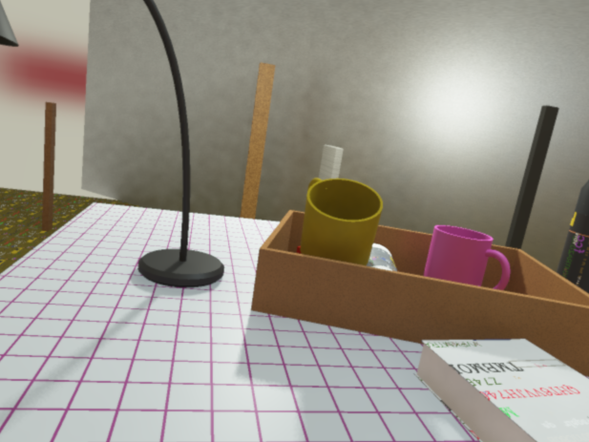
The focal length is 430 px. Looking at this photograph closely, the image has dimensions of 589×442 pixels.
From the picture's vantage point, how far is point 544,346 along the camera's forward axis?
1.517 ft

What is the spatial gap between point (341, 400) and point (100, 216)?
0.615m

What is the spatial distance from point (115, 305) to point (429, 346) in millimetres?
319

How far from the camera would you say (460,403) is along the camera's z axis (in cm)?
35.4

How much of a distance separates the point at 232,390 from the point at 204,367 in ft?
0.130

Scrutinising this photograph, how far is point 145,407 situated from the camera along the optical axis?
0.310 m

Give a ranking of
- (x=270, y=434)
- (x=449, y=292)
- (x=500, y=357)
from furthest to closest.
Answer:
(x=449, y=292) → (x=500, y=357) → (x=270, y=434)

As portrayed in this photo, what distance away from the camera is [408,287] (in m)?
0.468

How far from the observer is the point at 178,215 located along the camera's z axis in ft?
2.935

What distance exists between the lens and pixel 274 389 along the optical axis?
0.355 meters

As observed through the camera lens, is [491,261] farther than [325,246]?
Yes

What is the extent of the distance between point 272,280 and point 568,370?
295 mm

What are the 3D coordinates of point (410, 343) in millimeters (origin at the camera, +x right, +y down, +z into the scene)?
(127, 135, 476)

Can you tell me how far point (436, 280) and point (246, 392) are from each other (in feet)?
0.779

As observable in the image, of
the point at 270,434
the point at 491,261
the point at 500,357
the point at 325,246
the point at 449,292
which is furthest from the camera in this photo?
the point at 491,261

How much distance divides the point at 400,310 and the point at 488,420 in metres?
0.160

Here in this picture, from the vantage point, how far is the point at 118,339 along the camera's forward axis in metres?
0.392

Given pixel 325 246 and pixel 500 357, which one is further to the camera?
pixel 325 246

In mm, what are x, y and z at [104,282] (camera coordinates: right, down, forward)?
(-226, 73, 511)

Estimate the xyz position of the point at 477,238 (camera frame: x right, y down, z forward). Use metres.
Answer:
(0.277, 0.026, 0.655)

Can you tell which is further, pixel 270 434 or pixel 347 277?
pixel 347 277

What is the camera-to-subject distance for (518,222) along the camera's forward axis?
210.9cm

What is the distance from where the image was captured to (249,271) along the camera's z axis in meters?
0.624
